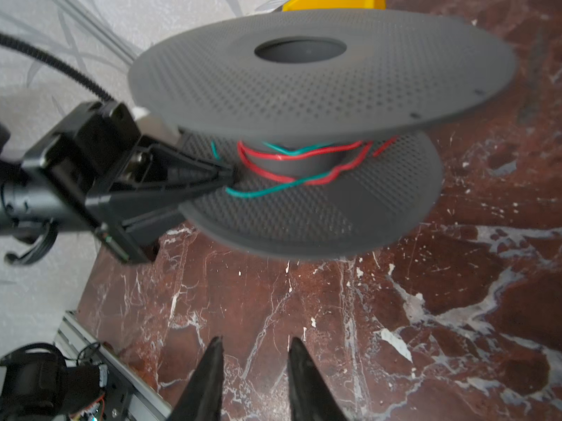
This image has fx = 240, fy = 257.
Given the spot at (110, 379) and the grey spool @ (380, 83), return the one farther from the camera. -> the spot at (110, 379)
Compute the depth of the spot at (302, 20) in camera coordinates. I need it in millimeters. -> around 181 millimeters
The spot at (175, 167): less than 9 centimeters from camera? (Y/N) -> N
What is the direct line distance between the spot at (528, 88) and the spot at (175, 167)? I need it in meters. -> around 0.307 meters
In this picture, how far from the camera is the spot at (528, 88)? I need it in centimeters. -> around 23.6 centimeters
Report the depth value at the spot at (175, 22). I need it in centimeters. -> around 61.1 centimeters
